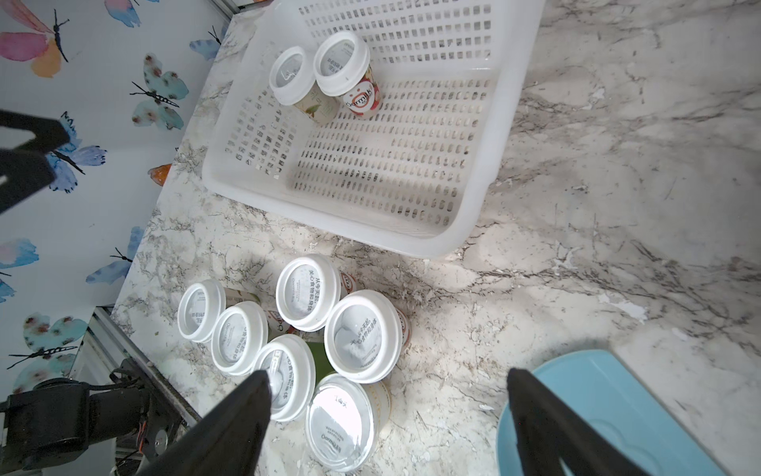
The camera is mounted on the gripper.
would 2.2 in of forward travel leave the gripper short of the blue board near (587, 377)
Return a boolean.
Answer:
True
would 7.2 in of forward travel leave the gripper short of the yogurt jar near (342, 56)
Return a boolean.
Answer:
True
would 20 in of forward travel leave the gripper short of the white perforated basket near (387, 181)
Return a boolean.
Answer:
False
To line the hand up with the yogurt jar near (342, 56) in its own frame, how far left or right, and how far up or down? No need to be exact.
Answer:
Shift 5 cm to the left and 12 cm up.
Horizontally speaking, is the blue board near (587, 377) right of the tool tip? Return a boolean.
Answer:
True
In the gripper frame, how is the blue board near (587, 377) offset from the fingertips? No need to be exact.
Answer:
Using the gripper's own axes, the move from the fingertips to the blue board near (587, 377) is 16 cm to the right, 10 cm down and 8 cm forward.
